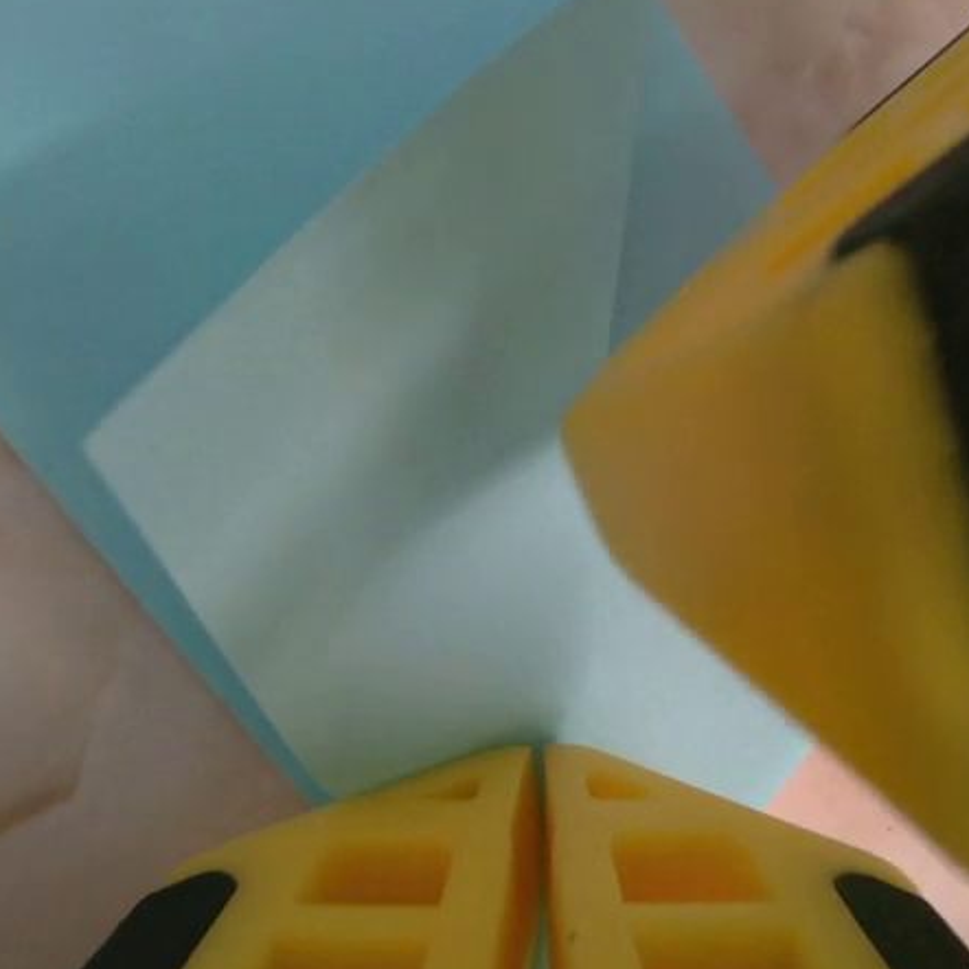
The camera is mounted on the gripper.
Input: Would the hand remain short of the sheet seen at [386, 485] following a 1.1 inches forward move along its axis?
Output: No.
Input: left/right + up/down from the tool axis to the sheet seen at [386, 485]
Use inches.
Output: The alignment correction needed for the sheet seen at [386, 485] in the end effector's frame is 0.6 inches to the left and 1.2 inches up.
